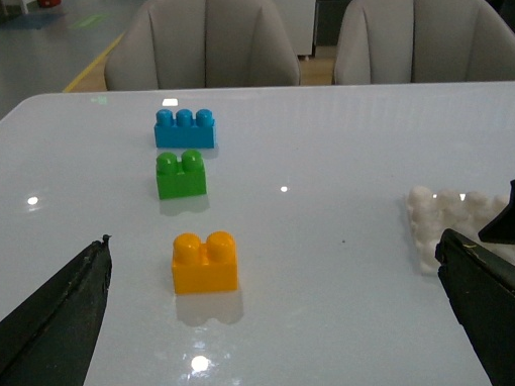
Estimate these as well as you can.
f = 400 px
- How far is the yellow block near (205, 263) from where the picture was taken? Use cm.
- 38 cm.
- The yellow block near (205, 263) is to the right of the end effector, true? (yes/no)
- No.
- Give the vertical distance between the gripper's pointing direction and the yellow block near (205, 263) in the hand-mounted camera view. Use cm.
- 22 cm down.
